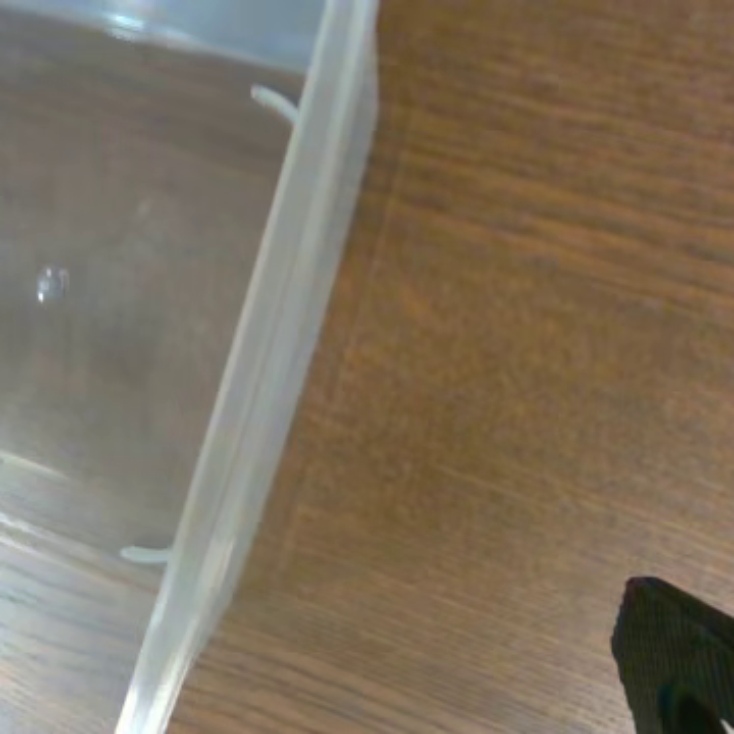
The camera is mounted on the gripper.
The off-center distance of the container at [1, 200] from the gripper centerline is 9.6 cm to the left.
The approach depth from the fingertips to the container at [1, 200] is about 14.6 cm.
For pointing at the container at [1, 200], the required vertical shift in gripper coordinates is up.
